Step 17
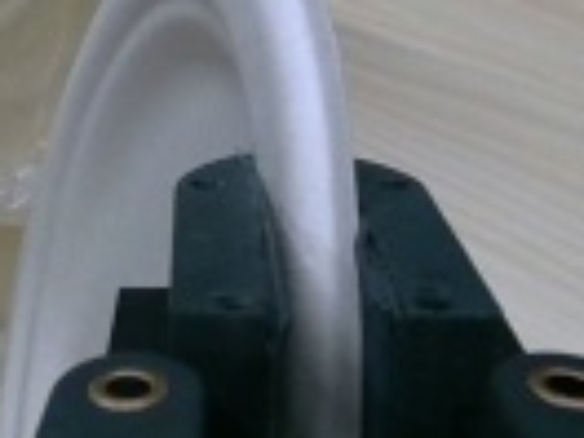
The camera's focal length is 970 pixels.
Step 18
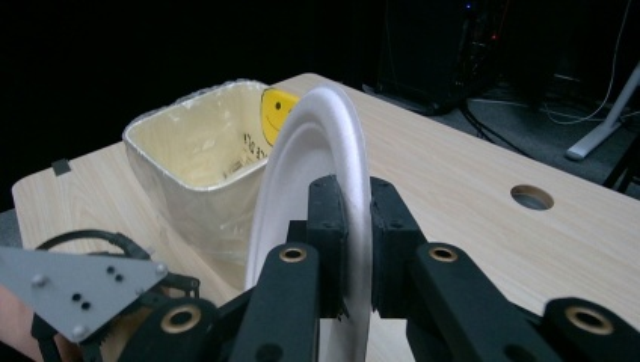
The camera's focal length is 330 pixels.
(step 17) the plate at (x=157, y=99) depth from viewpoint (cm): 18.2
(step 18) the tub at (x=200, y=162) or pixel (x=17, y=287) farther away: tub at (x=200, y=162)
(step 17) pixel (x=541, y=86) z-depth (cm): 35.8
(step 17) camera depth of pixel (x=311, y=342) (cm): 8.4
